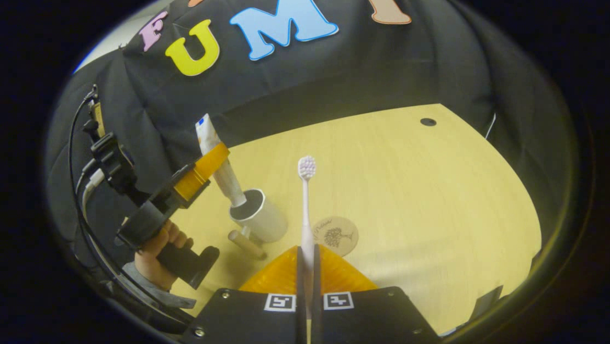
Compute the norm of the vector from point (313,222) to the pale wood-grain desk @ (394,192). (in millimeters)
Answer:
158 mm
Compute the norm of the vector from the tube @ (229,185) to the cup @ (259,220). (in millimeters)
Answer:
70 mm
Compute the norm of the vector from the coaster @ (335,234) to point (210,198). (in millimeters)
Answer:
413 mm
